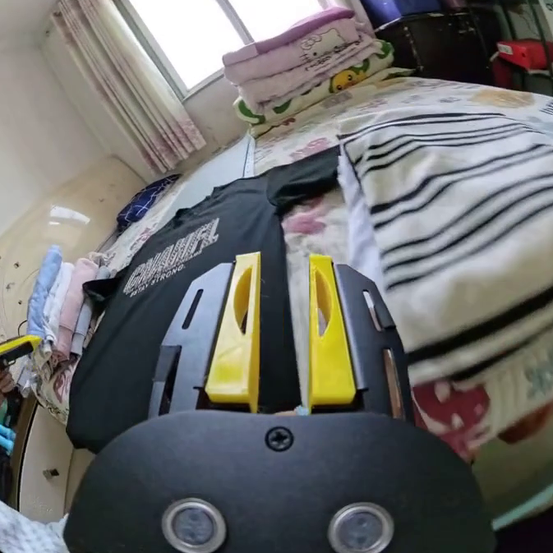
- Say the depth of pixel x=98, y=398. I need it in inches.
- 14 in
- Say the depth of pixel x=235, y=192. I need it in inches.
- 26 in
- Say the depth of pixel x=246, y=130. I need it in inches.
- 72 in
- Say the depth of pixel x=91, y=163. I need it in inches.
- 67 in
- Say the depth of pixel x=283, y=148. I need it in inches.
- 33 in
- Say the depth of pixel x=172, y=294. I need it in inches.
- 18 in
